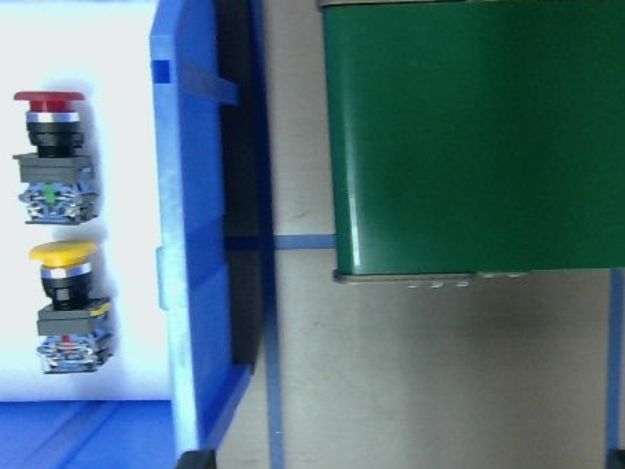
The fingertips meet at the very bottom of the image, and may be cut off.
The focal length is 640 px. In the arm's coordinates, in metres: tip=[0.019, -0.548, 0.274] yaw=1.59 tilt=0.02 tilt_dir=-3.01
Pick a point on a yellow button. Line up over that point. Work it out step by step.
Yellow button: at (63, 252)
Spot straight below the gripper: (390, 279)
Error right in the image ≈ -0.198 m
Error up in the image ≈ 0.030 m
Image right, in the arm's axes = (cos(yaw), sin(yaw)) = (cos(1.59), sin(1.59)) = (-0.019, 1.000)
Image up, in the arm's axes = (-sin(yaw), cos(yaw)) = (-1.000, -0.019)
Move = error right × image right + error up × image up = -0.198 × (-0.019, 1.000) + 0.030 × (-1.000, -0.019) = (-0.026, -0.199) m
Target = tip + move = (0.019, -0.548) + (-0.026, -0.199) = (-0.007, -0.747) m
Length of the move = √((-0.026)² + (-0.199)²) = 0.201 m
Lined up before the move (within 0.02 m)? 0.201 ≥ 0.02, so no
